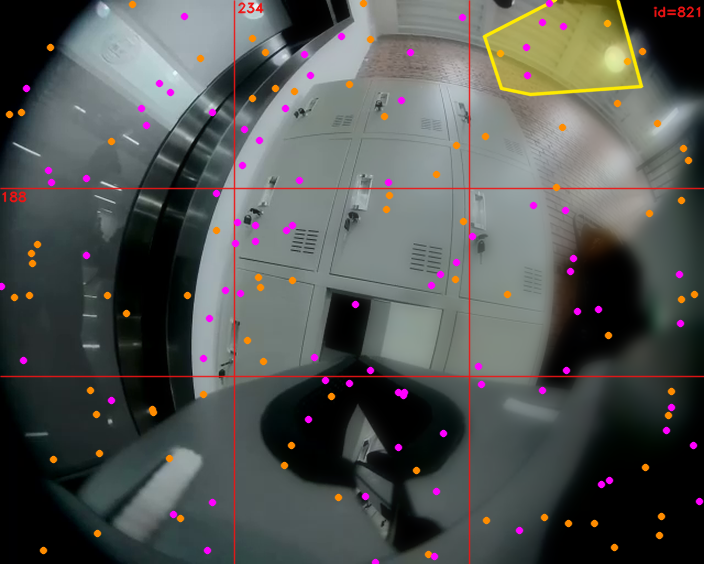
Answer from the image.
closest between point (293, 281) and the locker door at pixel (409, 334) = The locker door at pixel (409, 334)
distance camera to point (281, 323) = 15.1in
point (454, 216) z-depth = 13.2in
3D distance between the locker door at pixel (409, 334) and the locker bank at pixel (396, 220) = 9.9in
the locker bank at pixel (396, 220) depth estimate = 14.2in
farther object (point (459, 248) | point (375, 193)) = Point (375, 193)
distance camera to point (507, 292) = 11.6in
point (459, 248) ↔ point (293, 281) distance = 15.4in
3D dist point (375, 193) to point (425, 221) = 5.4in
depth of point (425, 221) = 13.7in
